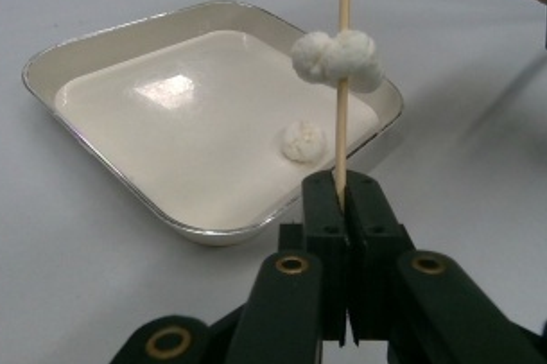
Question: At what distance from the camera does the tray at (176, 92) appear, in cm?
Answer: around 21.3 cm

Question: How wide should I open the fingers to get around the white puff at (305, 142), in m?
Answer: around 0.021 m

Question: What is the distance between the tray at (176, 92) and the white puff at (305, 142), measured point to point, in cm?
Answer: around 8.0 cm

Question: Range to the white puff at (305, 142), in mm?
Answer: around 190 mm

